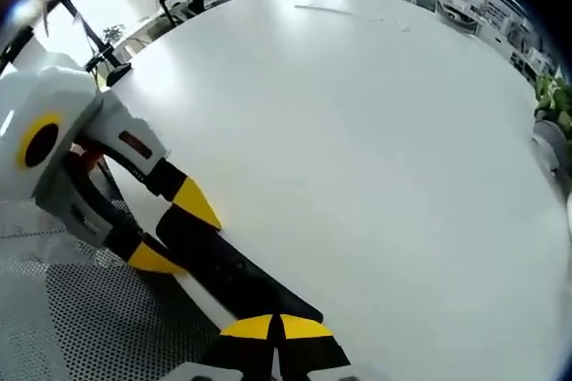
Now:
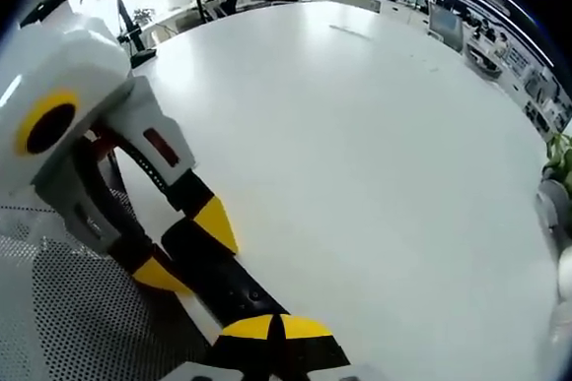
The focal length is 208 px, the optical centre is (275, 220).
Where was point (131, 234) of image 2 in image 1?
[123, 226]
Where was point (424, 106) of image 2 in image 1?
[400, 65]
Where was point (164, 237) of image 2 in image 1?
[158, 228]
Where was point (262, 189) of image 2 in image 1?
[244, 166]
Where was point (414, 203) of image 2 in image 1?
[399, 156]
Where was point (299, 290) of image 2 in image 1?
[289, 257]
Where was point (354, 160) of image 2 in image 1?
[331, 125]
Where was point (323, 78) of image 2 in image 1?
[294, 55]
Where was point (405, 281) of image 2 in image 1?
[400, 235]
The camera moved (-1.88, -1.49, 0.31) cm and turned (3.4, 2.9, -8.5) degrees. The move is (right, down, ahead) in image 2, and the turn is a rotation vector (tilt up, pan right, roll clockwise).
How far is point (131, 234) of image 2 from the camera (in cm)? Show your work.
Same point in image 1: (123, 226)
Lens distortion: too large to triangulate
Depth ~ 10.4 cm
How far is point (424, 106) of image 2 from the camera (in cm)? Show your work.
Same point in image 1: (400, 65)
Lens distortion: too large to triangulate
Depth ~ 20.5 cm
